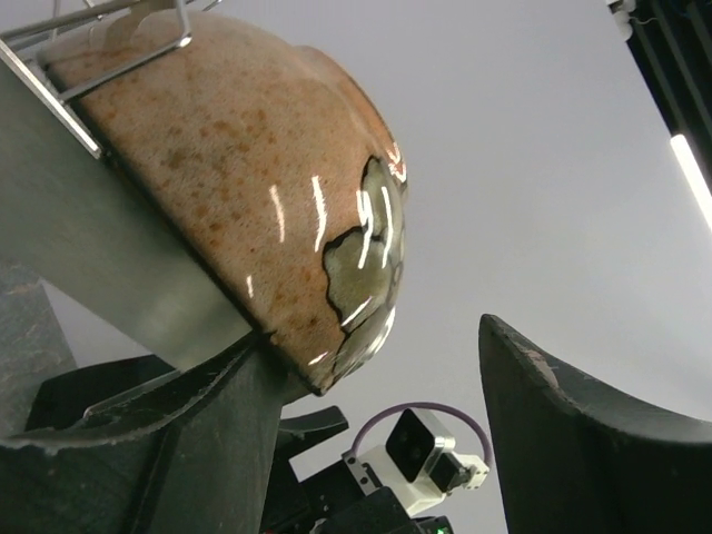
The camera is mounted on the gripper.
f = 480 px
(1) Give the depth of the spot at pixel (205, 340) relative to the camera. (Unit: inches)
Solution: Around 5.5 inches.
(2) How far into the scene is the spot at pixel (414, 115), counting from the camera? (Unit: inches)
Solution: 27.5 inches, roughly.
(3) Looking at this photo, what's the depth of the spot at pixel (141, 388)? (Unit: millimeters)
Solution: Roughly 549 millimeters from the viewpoint.
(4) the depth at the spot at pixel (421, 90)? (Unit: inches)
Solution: Somewhere near 27.6 inches.
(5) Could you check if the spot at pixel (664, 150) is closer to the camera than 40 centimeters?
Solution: No
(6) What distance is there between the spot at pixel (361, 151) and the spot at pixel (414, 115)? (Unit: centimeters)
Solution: 61.2 centimeters
